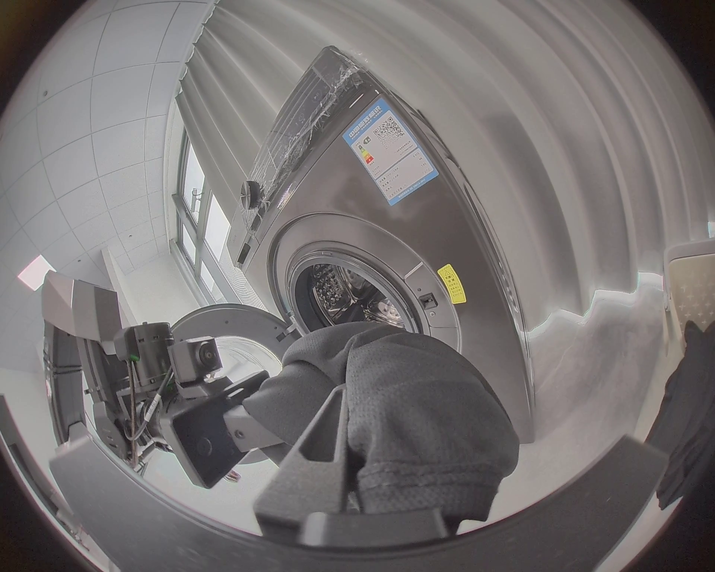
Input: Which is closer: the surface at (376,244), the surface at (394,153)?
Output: It looks like the surface at (394,153) is nearer.
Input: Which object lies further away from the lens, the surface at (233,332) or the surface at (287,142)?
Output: I'd go with the surface at (233,332).
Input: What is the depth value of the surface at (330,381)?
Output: Its depth is about 10.5 centimeters.
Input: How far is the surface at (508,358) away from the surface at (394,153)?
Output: Just about 30.7 centimeters.
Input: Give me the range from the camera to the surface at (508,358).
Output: It's 22.3 centimeters away.
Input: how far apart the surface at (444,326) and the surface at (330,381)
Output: I get 21.4 centimeters.
